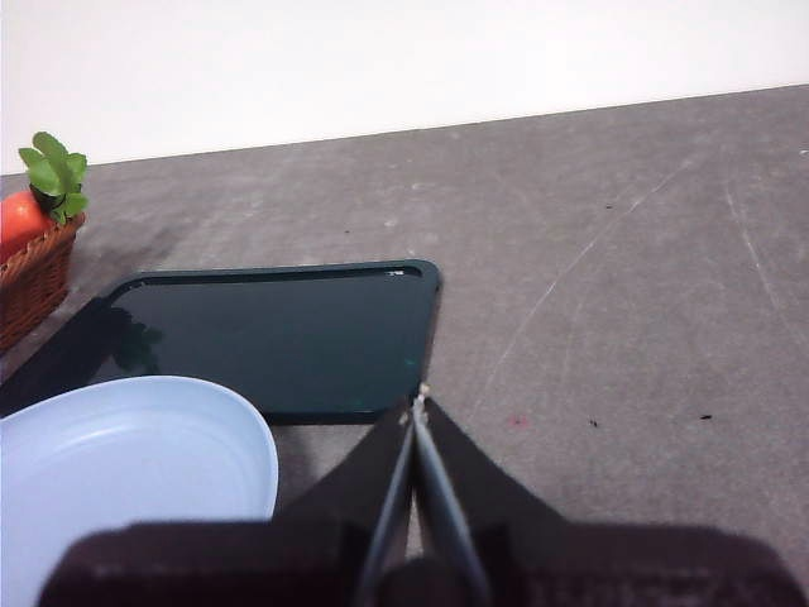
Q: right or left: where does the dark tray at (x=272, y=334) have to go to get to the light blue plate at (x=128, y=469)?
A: Left.
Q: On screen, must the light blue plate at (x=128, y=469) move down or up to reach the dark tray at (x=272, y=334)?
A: Up.
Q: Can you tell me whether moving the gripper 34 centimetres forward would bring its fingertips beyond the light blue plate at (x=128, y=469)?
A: Yes.
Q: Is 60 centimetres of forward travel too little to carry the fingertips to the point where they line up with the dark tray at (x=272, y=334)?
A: No.
